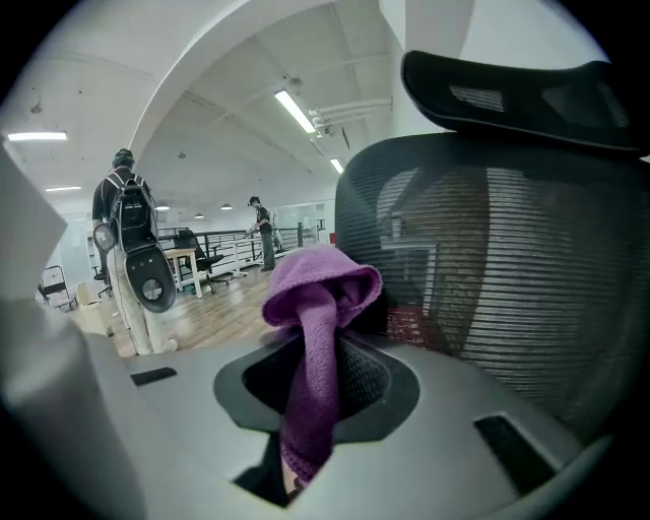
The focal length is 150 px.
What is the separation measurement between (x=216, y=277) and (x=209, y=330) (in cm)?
205.6

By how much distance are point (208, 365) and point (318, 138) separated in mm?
3781

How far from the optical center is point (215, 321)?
1.439 m

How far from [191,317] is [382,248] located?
224.2 centimetres

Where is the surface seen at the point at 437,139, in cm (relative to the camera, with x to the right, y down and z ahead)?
(11.9, -11.9, 11.2)

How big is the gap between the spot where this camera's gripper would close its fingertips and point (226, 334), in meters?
1.598

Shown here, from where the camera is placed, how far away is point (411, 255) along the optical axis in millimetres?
117

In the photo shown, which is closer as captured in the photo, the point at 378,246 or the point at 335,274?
the point at 335,274

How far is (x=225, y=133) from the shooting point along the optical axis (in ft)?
8.301

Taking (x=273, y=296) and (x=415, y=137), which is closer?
(x=273, y=296)

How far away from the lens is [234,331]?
4.237 ft

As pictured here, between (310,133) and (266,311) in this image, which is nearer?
(266,311)

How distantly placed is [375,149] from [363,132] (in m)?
3.873

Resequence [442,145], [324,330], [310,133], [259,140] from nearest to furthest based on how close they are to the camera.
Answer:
[324,330] < [442,145] < [310,133] < [259,140]

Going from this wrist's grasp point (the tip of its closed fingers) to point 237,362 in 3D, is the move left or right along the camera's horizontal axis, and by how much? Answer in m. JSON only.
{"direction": "left", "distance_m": 0.028}

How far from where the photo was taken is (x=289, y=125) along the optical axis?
278.4 centimetres

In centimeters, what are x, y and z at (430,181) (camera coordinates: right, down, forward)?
(10.0, -6.9, 11.6)

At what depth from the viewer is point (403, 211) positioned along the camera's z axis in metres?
0.125

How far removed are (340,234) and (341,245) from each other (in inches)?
0.46

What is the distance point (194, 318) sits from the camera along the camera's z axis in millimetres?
1457

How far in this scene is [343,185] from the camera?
156 mm

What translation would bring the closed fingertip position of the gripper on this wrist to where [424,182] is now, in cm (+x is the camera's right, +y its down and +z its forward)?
(10.2, -12.1, 1.2)

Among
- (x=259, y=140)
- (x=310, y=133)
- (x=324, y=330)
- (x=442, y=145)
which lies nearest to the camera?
(x=324, y=330)

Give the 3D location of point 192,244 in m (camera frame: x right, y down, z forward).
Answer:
(-2.443, -0.220, 2.428)

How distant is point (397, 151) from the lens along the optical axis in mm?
135

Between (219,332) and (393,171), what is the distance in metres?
1.760

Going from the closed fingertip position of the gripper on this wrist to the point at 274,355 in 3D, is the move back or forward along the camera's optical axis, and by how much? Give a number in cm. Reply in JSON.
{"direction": "back", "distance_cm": 4.0}
